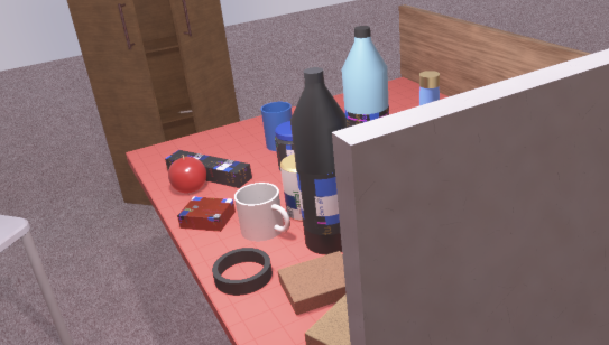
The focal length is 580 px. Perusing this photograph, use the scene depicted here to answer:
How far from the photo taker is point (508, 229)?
1.246 ft

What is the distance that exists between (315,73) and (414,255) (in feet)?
1.836

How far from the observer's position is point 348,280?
1.156ft

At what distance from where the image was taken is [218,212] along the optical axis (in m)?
1.093

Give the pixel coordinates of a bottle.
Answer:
[317, 162]

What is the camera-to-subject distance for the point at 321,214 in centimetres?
95.2

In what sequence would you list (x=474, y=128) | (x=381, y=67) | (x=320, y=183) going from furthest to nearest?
1. (x=381, y=67)
2. (x=320, y=183)
3. (x=474, y=128)

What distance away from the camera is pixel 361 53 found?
42.35 inches

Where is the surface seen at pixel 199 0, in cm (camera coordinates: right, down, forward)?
(-42.1, -68.9, 235.4)

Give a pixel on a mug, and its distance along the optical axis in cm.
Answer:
(263, 215), 102.2 cm

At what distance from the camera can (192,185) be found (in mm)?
1198

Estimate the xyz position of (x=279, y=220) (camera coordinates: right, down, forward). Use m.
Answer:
(-0.044, 0.085, 1.052)

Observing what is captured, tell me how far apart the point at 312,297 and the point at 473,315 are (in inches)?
18.96

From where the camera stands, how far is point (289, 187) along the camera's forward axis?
1059 mm

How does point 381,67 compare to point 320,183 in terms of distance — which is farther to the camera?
point 381,67

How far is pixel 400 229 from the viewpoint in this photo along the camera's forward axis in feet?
1.095

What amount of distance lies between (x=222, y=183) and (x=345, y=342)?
579 mm

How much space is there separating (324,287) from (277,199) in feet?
0.708

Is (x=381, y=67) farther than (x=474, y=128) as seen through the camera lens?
Yes

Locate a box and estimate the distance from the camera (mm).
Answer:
[206, 214], 1090 mm
